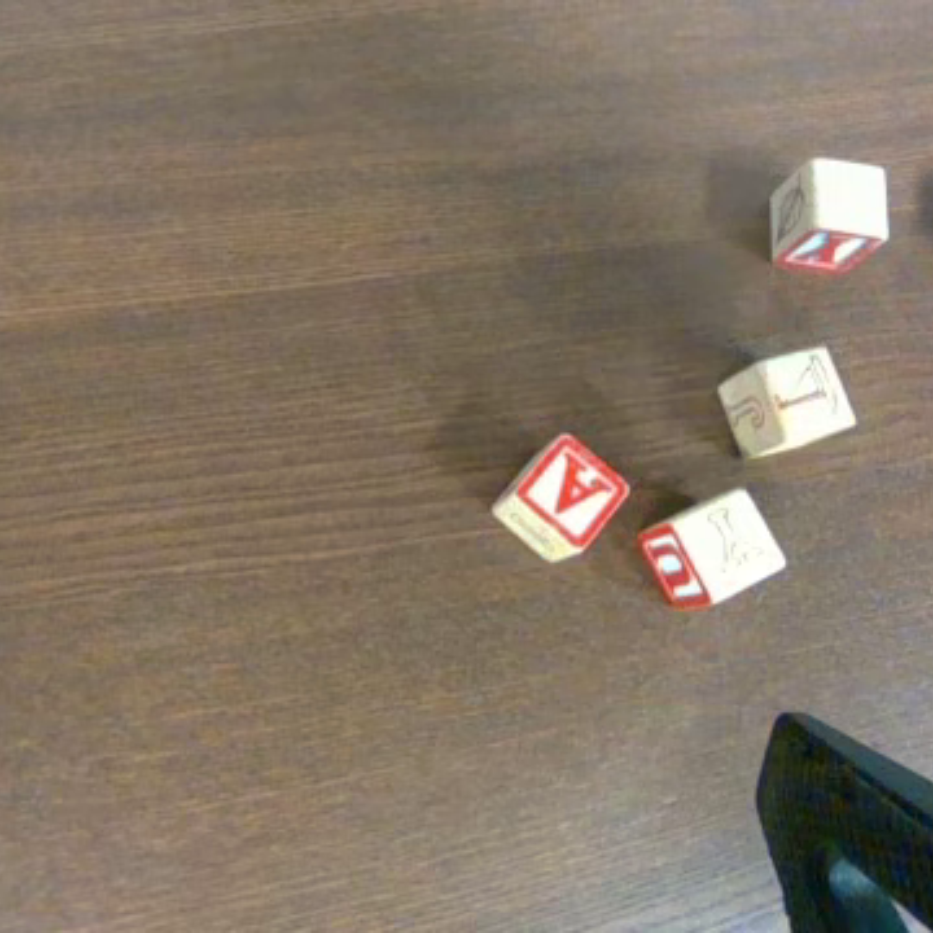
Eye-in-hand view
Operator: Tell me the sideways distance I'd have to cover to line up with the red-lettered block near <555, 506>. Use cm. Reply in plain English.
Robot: The lateral move that lines the hand up with the red-lettered block near <555, 506> is 6.7 cm to the right.
